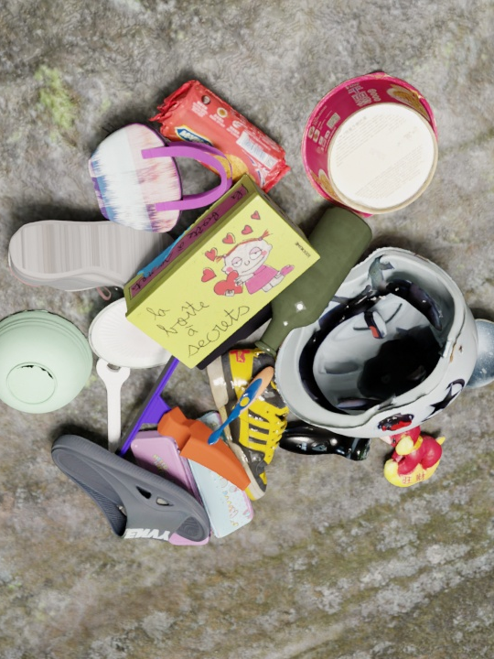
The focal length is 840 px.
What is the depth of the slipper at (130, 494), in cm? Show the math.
Opposite edges: (51, 453), (210, 533)
Real size across the line of sight ≈ 25.7 cm
Apparent size = √((210 − 51)² + (533 − 453)²) = 178 px
Distance from the camera = focal length × real size ÷ apparent size = 840 × 25.7 ÷ 178 = 121.3 cm
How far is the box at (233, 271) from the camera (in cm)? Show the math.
Opposite edges: (150, 338), (285, 215)
Real size across the line of sight ≈ 22.4 cm
Apparent size = √((285 − 150)² + (338 − 215)²) = 183 px
Distance from the camera = focal length × real size ÷ apparent size = 840 × 22.4 ÷ 183 = 102.8 cm
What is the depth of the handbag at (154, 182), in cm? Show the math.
Opposite edges: (91, 177), (231, 177)
Real size across the line of sight ≈ 16.9 cm
Apparent size = 231 − 91 = 140 px
Distance from the camera = focal length × real size ÷ apparent size = 840 × 16.9 ÷ 140 = 101.4 cm
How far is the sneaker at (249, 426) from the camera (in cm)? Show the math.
Opposite edges: (228, 351), (264, 494)
Real size across the line of sight ≈ 21.2 cm
Apparent size = √((264 − 228)² + (494 − 351)²) = 147 px
Distance from the camera = focal length × real size ÷ apparent size = 840 × 21.2 ÷ 147 = 121.1 cm
